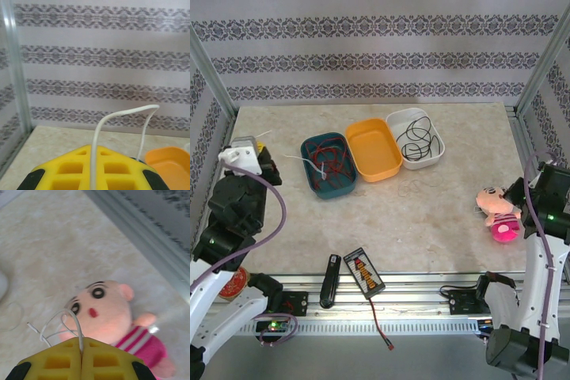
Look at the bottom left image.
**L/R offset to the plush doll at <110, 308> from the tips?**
Approximately 46 millimeters to the right.

